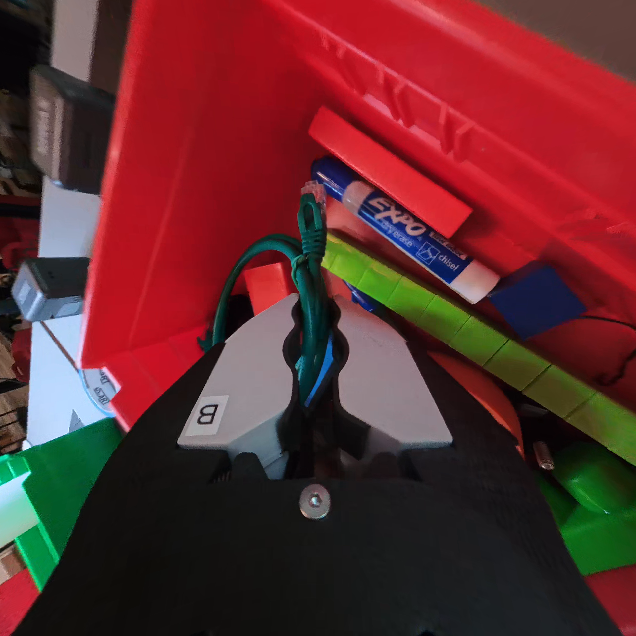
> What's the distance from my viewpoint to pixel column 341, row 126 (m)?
0.131
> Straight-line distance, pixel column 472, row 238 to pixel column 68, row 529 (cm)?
49.3
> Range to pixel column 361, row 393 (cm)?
7.5
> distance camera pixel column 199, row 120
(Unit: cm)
11.5
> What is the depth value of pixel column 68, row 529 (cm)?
30.5
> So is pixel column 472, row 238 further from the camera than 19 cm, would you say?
No.
